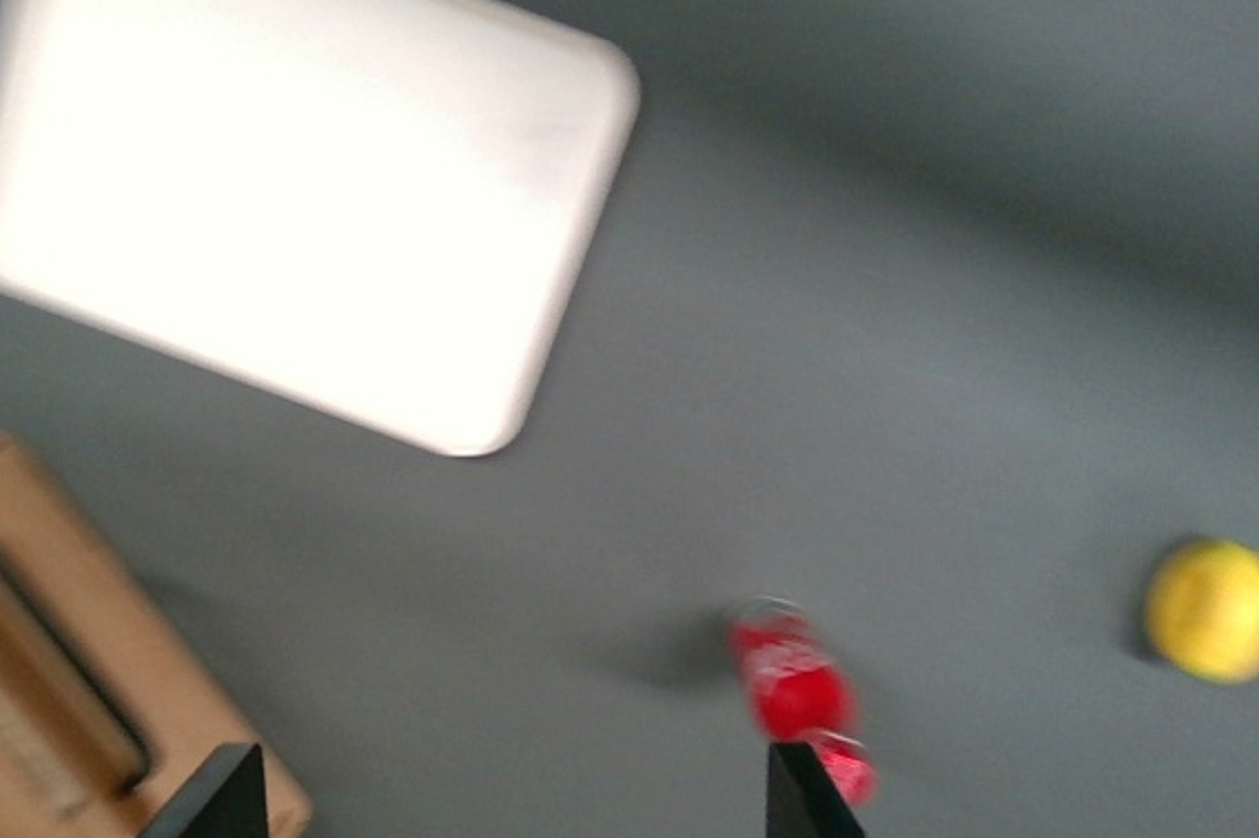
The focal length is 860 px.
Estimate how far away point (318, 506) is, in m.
0.58
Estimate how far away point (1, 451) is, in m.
0.57
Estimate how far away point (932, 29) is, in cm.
50.9
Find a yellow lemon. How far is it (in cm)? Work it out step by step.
Position in the image: (1202, 599)
Edge pixels: (1202, 542), (1202, 677)
Apparent size = 677 - 542 = 135 px
Physical size ≈ 8.5 cm
Distance = focal length · physical size / apparent size = 860 · 8.5 / 135 = 54.1 cm
